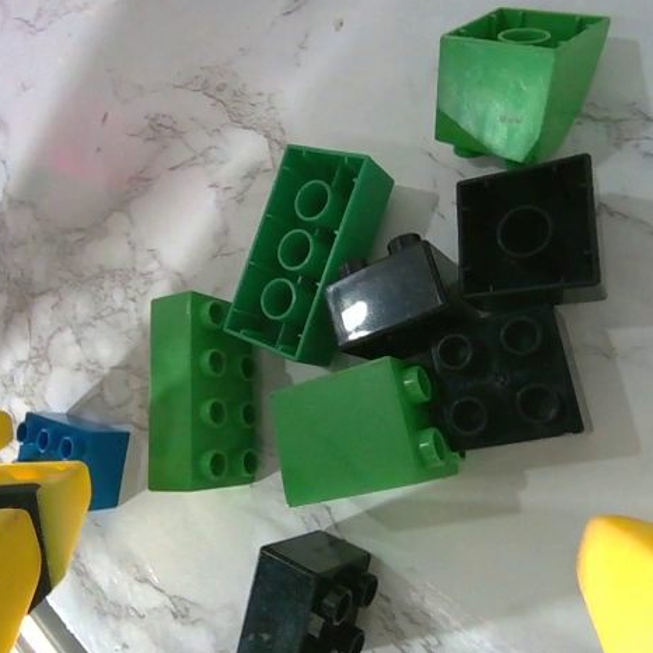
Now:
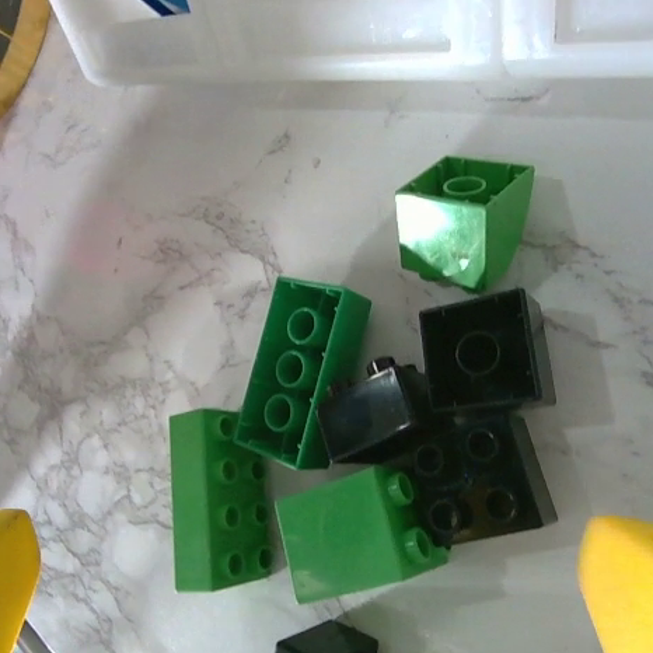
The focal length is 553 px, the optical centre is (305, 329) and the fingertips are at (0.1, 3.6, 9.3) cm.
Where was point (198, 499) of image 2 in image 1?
[180, 392]
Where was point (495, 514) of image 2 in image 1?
[530, 415]
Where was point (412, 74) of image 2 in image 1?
out of view
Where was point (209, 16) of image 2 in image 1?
out of view
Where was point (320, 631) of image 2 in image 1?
[307, 540]
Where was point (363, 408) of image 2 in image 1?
[380, 290]
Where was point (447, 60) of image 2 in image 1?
out of view
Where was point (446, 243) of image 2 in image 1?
[495, 103]
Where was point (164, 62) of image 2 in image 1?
out of view
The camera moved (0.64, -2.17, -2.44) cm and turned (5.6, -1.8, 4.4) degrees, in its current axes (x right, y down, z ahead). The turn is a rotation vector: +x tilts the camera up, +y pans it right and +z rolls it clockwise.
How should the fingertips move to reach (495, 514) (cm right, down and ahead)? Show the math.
Match in image 1: (530, 415)
Lens distortion: small
Without the rotation = (530, 415) rotated by (-5.6, 1.8, -4.4) degrees = (563, 454)
Disparity in x = 563 − 495 = 68 px
Pixels from centre = 563 − 305 = 258 px
Depth = (focal length × move right − pixels from centre × move ahead) / disparity = (553 × 0.64 − 258 × (-2.44)) / 68 = (353.92 − (-629.52)) / 68 = 983.44 / 68 = 14.5 cm
Right of the camera = (x − centre x) × depth / focal length = (495 − 305) × 14.5 / 553 = 5.0 cm
Down from the camera = (y − centre y) × depth / focal length = (514 − 329) × 14.5 / 553 = 4.9 cm
From the fingertips = (right, down, depth) − fingertips = (5.0, 4.9, 14.5) − (0.1, 3.6, 9.3) = (4.9, 1.3, 5.2) cm
Between the fingers? no
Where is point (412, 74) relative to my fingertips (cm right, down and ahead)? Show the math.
Match in image 1: out of view, so can't triangulate
Estimated depth ≈ 18.4 cm
Right of the camera = (x − centre x) × depth / focal length = (412 − 305) × 18.4 / 553 = 3.6 cm
Down from the camera = (y − centre y) × depth / focal length = (74 − 329) × 18.4 / 553 = -8.5 cm
From the fingertips = (right, down, depth) − fingertips = (3.6, -8.5, 18.4) − (0.1, 3.6, 9.3) = (3.5, -12.1, 9.1) cm
Between the fingers? no
